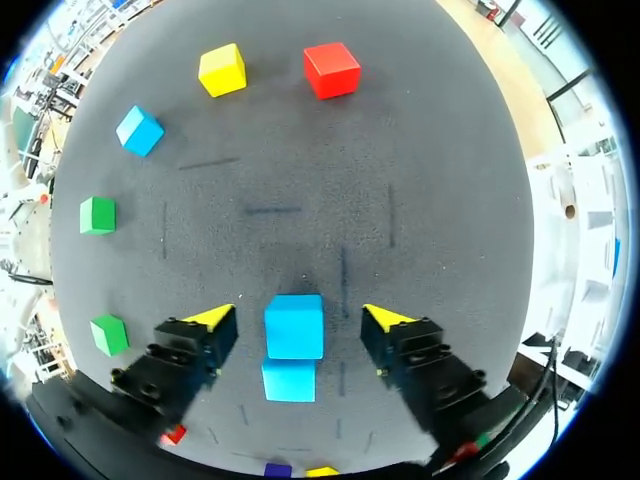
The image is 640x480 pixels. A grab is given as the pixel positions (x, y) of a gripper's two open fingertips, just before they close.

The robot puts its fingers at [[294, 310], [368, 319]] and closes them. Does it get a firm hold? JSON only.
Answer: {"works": false, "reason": "finger_hits_object"}

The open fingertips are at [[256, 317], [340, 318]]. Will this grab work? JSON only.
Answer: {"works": true}

